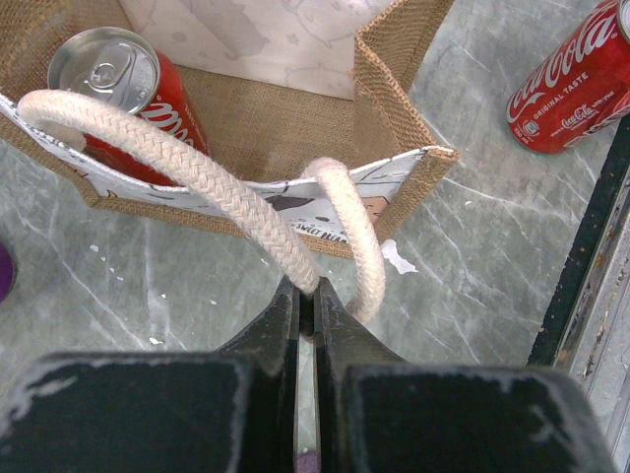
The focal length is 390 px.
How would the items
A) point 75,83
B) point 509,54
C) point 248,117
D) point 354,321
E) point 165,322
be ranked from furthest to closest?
1. point 509,54
2. point 248,117
3. point 165,322
4. point 75,83
5. point 354,321

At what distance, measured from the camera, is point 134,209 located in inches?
11.23

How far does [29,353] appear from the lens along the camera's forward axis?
0.876 ft

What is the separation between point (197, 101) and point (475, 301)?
0.882 ft

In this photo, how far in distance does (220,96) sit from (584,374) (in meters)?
0.35

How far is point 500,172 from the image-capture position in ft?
1.03

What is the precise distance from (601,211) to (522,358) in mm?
149

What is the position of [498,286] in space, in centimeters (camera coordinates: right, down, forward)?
(14.2, 3.6, 29.5)

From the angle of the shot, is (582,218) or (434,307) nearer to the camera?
(434,307)

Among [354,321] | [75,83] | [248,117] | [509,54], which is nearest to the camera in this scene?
[354,321]

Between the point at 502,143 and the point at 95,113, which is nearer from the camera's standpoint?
the point at 95,113

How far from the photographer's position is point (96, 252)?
28.4 centimetres

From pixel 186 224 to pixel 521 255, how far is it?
0.26 metres

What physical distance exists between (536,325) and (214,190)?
0.915ft

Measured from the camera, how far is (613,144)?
13.16 inches

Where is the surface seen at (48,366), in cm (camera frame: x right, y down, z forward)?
(-2.7, 1.3, 3.8)

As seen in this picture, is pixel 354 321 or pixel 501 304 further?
pixel 501 304

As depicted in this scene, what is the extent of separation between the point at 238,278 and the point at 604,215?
1.012ft

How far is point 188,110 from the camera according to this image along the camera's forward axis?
22.1 centimetres

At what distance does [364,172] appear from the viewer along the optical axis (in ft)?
0.49

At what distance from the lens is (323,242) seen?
0.28m

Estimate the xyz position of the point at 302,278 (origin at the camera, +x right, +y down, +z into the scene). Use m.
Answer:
(-0.004, 0.012, 0.123)

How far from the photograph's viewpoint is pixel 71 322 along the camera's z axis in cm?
27.3
